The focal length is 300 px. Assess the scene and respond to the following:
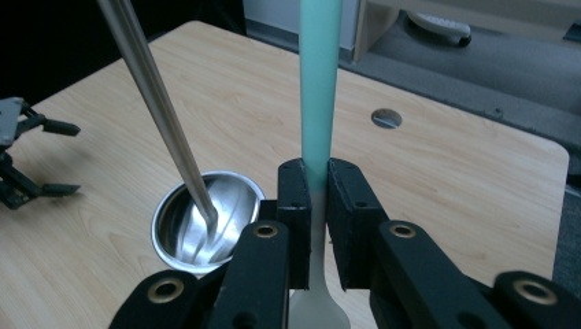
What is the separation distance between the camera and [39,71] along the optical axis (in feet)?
4.374

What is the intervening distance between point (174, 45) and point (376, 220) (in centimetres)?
70.8

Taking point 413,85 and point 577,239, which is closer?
point 577,239

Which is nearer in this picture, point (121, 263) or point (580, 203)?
point (121, 263)

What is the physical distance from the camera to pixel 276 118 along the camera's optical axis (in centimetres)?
49.4

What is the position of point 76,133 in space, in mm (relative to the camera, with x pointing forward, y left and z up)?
(435, 315, 45)

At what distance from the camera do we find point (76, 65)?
1.447m

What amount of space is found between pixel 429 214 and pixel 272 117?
278 millimetres

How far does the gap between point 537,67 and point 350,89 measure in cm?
163.2

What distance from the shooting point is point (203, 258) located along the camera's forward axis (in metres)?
0.344

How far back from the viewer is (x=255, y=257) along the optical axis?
6.1 centimetres

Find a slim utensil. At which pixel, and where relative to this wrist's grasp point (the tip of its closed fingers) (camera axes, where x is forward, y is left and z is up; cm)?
[318, 82], offset (-3.1, 0.1, 2.9)

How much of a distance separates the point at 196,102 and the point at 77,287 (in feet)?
1.073

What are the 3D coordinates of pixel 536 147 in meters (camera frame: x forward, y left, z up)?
(0.432, -0.361, 0.025)

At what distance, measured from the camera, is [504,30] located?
116.9cm

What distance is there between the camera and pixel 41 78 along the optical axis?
4.444 ft

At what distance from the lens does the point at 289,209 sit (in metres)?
0.075

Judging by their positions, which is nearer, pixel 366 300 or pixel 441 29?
pixel 366 300
